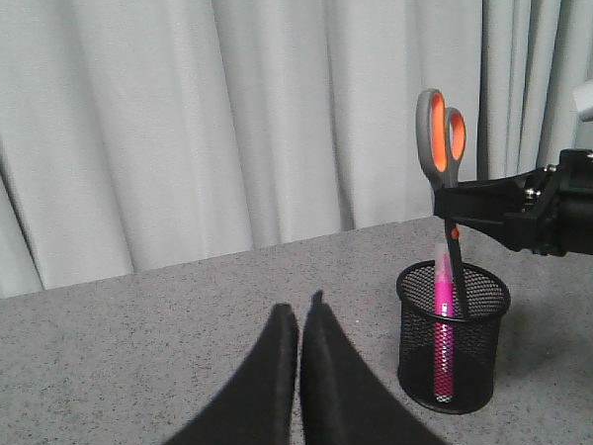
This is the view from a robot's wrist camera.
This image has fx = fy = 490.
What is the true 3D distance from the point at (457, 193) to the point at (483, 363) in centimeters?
13.8 cm.
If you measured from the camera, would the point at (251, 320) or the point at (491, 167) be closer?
The point at (251, 320).
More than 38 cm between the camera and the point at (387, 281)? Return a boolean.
True
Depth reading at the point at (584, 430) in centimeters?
38.6 cm.
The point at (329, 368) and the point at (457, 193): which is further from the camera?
The point at (457, 193).
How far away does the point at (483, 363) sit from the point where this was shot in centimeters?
39.1 cm.
